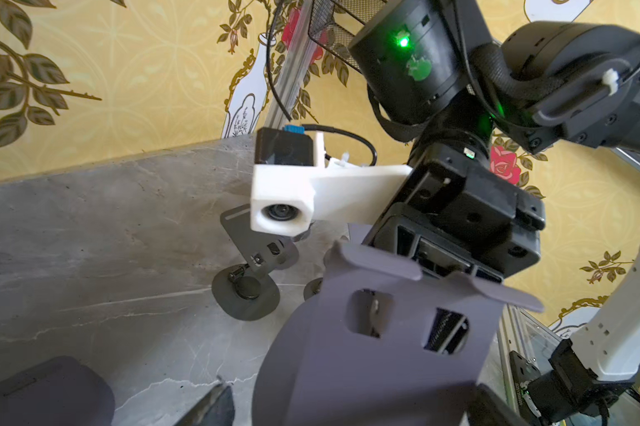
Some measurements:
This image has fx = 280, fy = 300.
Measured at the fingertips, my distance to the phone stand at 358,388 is 14 mm.
